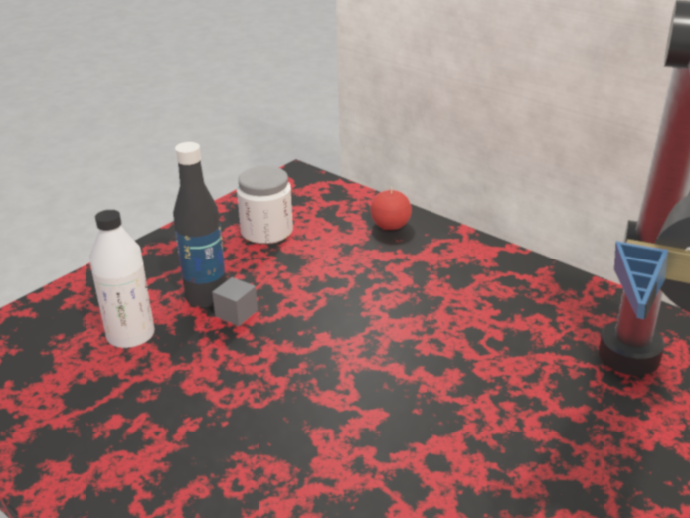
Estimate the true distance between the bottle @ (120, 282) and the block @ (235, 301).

0.151 m

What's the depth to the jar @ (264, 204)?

1.257 m

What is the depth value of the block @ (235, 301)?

1.107 m

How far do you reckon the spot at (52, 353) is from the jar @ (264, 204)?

0.370 m

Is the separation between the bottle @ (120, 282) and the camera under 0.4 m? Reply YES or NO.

NO

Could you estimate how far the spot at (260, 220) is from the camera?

1.272 m

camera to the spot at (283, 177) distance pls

1.273 m

